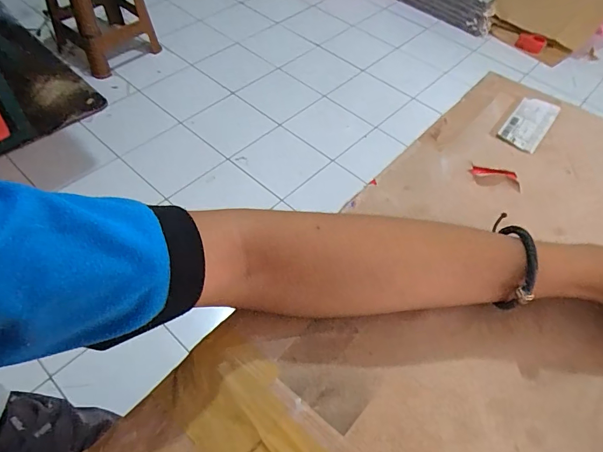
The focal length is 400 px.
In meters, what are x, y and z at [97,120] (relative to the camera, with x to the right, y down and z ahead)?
(-0.904, -0.467, 1.769)

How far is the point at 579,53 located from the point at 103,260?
288.9 cm

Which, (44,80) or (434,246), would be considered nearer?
(434,246)

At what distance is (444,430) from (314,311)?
10.4 cm

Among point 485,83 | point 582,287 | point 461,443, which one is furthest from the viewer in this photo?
point 485,83

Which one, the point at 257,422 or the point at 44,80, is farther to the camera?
the point at 44,80

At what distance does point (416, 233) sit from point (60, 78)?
2.164 m

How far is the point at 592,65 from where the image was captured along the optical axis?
2314 mm

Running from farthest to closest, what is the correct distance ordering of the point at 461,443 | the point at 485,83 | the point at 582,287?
the point at 485,83, the point at 582,287, the point at 461,443

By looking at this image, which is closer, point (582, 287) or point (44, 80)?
point (582, 287)

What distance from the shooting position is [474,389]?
257 mm

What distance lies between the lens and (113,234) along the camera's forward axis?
0.695ft

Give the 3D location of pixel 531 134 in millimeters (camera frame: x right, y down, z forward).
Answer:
(239, -95, 425)

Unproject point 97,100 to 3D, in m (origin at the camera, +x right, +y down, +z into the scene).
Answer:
(-0.991, -0.609, 1.941)

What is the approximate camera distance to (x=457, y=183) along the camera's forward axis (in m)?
0.370

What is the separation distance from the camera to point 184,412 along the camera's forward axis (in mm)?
245

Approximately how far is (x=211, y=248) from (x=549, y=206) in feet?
0.997

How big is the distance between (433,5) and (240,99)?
136.9 centimetres

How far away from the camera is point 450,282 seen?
0.258 meters

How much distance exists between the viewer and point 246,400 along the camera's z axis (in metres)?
0.247

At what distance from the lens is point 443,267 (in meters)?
0.258

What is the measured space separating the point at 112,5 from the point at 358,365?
2.381 m

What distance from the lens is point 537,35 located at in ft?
7.714
